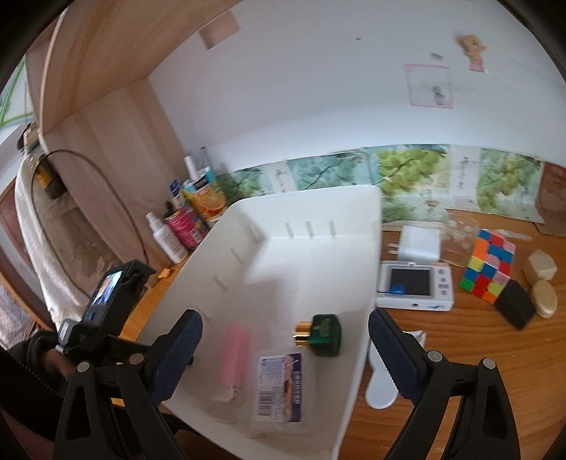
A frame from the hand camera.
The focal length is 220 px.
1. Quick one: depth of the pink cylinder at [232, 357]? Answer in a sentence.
I'd say 23.9 cm.
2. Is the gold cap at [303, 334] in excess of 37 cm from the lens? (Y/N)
N.
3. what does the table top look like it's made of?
wood, or something wood-look
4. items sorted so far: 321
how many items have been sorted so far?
321 items
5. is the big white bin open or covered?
open, no lid on it
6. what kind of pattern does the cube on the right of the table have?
it has a grid of small squares in different colours like red, blue and white.
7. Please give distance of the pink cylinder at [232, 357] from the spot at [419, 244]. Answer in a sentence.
My estimate is 27.1 cm.
